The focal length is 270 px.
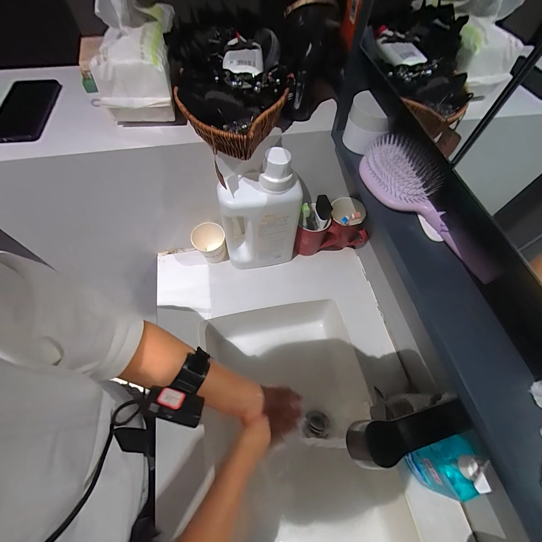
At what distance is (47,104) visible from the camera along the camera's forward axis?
0.471 meters

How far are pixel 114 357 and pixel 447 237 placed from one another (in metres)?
0.435

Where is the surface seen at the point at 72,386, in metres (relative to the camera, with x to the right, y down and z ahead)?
(-0.195, 0.114, 0.261)

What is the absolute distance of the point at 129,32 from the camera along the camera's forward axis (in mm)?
387

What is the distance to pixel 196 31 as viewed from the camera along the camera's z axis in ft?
1.323

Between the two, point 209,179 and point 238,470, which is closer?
point 238,470

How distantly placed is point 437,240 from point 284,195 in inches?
10.07

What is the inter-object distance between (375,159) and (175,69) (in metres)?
0.363

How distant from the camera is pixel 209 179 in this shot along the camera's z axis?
526 mm

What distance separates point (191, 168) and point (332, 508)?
70.0 centimetres

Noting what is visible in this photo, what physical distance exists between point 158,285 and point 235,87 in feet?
1.458

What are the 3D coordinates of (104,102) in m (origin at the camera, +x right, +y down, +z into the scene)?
(-0.263, -0.265, 0.419)

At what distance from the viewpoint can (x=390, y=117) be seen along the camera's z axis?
1.209 ft

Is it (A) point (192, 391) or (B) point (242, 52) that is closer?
(A) point (192, 391)

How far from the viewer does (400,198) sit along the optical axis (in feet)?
1.115

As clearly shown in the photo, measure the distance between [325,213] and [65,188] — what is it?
1.689 feet

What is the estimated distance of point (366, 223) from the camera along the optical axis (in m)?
0.604

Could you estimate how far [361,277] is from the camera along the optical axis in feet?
2.178

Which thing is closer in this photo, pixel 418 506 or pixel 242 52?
pixel 242 52

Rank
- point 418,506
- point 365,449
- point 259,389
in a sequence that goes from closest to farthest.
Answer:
point 365,449 < point 259,389 < point 418,506

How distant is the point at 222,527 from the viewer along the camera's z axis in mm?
305

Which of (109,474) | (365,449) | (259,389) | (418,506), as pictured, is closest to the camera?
(365,449)

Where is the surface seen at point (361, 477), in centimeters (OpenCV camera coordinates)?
(17.4, 39.5, 50.9)
